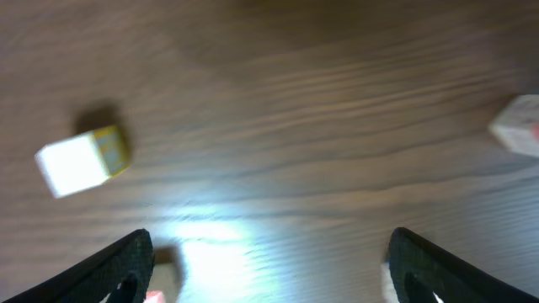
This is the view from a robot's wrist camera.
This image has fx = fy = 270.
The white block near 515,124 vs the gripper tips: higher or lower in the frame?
higher
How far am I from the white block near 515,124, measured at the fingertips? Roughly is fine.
19 cm
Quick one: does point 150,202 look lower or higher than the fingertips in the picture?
higher
